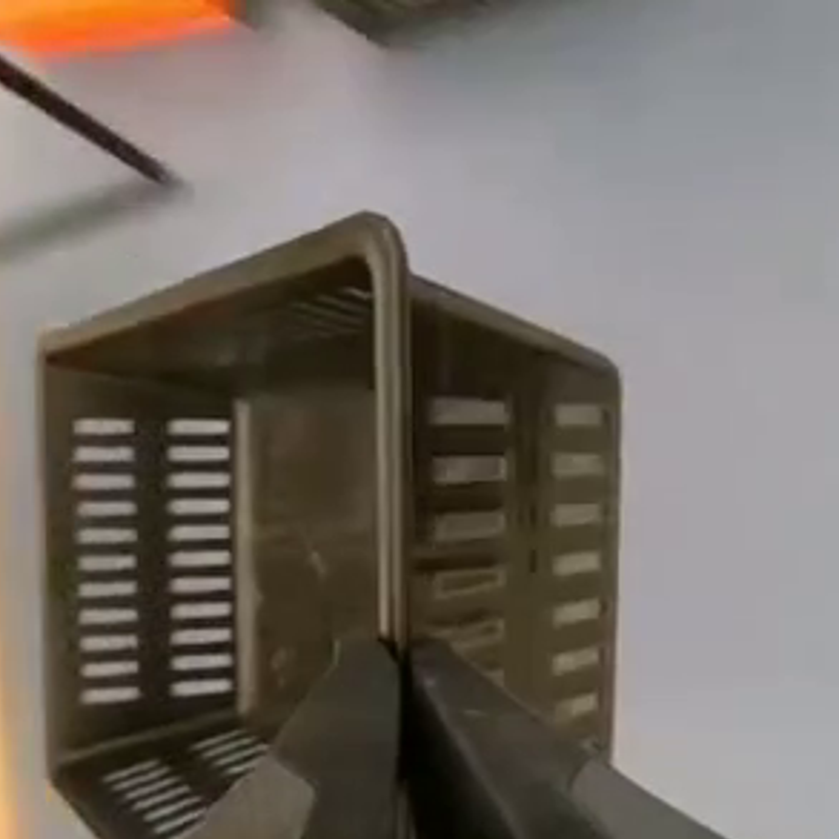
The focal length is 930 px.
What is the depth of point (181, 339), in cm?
17.1
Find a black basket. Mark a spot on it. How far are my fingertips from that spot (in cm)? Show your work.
Where the fingertips would meet: pixel (414, 686), depth ≈ 11.0 cm
Black basket: pixel (336, 439), depth ≈ 18.6 cm
Forward = object depth - fingertip depth = 18.6 - 11.0 = 7.6 cm
Right of the fingertips ≈ -0.9 cm
Down from the fingertips ≈ -3.6 cm
Straight-line distance = √(forward² + right² + down²) = √(7.6² + (-0.9)² + (-3.6)²) = 8.5 cm
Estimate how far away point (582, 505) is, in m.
0.151
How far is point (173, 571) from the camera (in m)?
0.198
